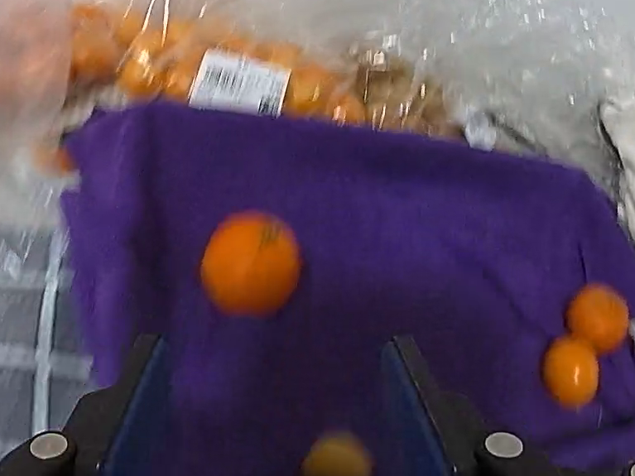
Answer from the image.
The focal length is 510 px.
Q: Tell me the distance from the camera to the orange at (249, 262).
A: 208 mm.
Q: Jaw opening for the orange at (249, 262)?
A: 42 mm.
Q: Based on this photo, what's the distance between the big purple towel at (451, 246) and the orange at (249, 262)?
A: 144 mm.
